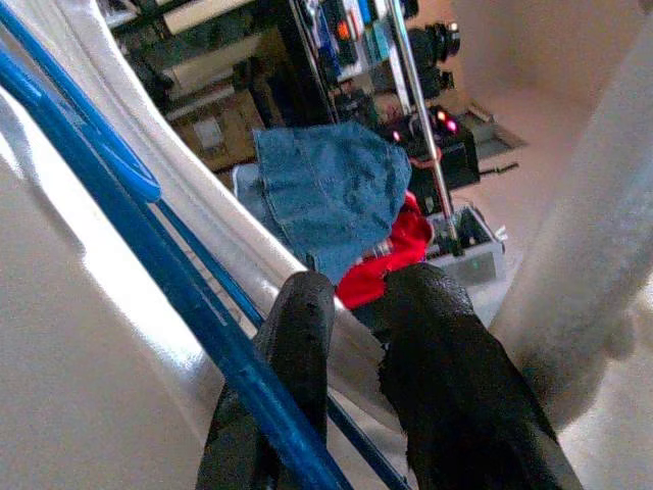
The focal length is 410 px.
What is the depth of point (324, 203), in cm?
88.9
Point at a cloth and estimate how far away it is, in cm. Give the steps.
Position in the image: (324, 186)
Opposite edges: (256, 151), (391, 229)
Apparent size = √((391 - 256)² + (229 - 151)²) = 156 px
Actual size ≈ 36.2 cm
Depth = focal length × actual size / apparent size = 410 × 36.2 / 156 = 95.1 cm
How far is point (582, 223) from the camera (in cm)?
6.1
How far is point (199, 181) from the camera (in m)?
0.131
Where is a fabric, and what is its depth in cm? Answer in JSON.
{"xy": [361, 286], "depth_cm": 86.0}
